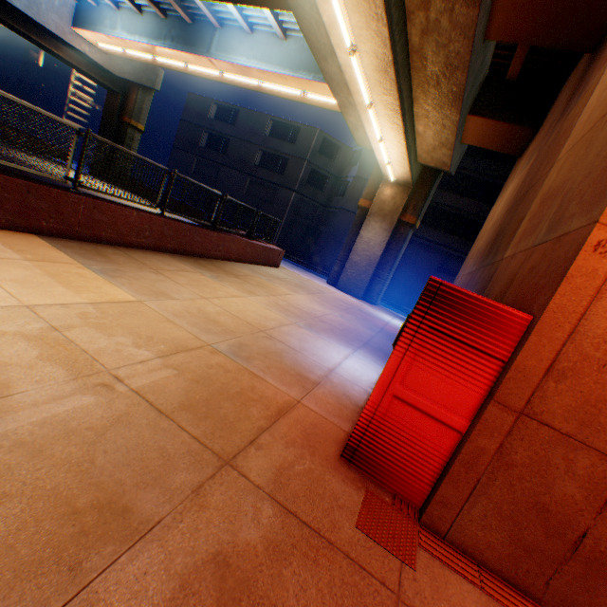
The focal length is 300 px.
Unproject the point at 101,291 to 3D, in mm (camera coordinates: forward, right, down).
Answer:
(4582, -3057, -179)

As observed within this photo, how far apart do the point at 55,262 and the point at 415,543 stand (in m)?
6.13

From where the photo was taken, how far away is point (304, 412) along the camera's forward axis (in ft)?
12.1

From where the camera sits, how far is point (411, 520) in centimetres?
268

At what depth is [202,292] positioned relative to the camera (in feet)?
21.4

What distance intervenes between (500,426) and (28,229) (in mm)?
7828

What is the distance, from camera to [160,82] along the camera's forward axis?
74.4ft

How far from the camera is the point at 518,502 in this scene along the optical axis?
2.41 meters

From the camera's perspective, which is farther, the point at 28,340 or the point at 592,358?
the point at 28,340

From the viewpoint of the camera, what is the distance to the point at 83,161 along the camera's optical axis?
248 inches

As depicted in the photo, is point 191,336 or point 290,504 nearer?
point 290,504

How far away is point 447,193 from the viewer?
24484 millimetres

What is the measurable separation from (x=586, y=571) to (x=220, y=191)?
116 ft

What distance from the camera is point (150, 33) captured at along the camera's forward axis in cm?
1516

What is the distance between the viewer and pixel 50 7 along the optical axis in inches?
637

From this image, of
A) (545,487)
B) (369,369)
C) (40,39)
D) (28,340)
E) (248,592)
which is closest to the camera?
(248,592)

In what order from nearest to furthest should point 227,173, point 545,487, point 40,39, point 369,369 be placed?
point 545,487 < point 369,369 < point 40,39 < point 227,173

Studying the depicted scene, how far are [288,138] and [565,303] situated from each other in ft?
105

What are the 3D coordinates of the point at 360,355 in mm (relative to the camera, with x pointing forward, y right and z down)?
(6812, 1288, 1160)

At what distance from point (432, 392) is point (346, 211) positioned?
2665 centimetres

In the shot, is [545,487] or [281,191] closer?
[545,487]

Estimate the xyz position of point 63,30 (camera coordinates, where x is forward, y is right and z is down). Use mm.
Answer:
(16984, -13455, -15259)

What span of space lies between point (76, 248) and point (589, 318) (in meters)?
7.69
